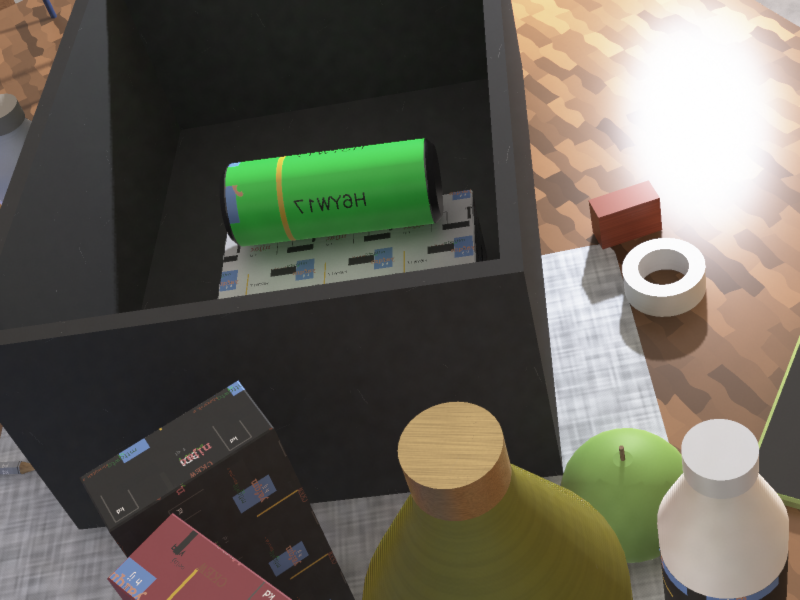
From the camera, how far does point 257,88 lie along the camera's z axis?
972mm

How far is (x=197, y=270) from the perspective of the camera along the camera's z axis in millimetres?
877

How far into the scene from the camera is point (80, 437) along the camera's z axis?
0.670m

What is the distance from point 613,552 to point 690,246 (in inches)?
16.54

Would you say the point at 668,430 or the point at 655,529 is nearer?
the point at 655,529

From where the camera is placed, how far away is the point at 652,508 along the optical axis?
600mm

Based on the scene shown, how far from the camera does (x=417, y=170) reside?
2.358 feet

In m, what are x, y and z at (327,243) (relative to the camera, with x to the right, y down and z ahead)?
(-0.047, -0.036, 0.766)

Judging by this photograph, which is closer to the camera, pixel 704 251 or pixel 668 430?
pixel 668 430

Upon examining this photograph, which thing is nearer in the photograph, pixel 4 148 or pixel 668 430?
pixel 668 430

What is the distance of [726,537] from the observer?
487mm

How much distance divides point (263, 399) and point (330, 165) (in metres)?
0.164

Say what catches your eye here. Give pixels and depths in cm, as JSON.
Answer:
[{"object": "bottle", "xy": [722, 521], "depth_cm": 48.4}, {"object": "can", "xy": [332, 193], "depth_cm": 72.6}]

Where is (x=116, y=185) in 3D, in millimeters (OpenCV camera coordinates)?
(-201, -81, 847)

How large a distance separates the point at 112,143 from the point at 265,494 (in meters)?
0.377

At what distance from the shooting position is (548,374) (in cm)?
67.7

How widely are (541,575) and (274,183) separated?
0.427m

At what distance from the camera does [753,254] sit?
0.777 meters
